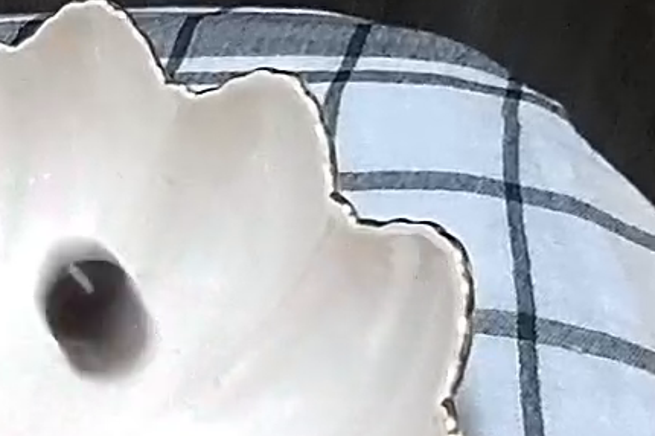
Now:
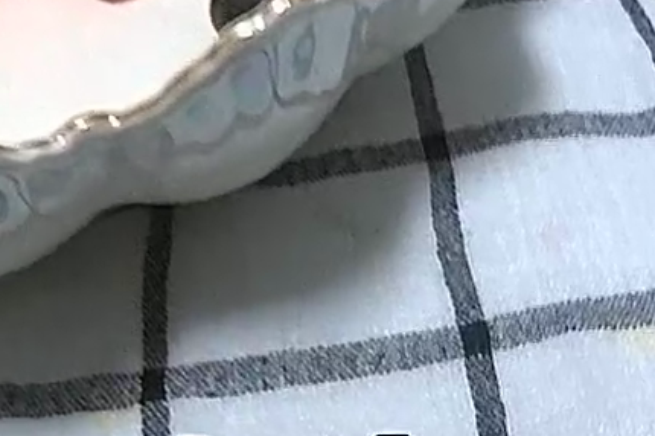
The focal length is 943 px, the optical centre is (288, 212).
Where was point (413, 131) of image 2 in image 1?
out of view
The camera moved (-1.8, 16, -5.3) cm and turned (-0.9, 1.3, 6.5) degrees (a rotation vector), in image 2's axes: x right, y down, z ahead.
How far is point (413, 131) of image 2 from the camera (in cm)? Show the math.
Same point in image 1: out of view, so can't triangulate
Depth ≈ 21.4 cm
